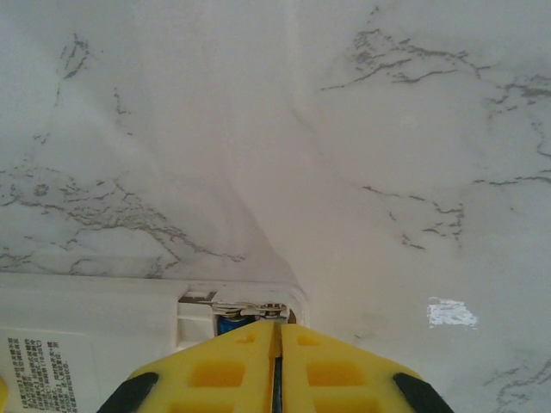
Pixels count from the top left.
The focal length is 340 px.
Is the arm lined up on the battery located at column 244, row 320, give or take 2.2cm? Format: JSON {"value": true}
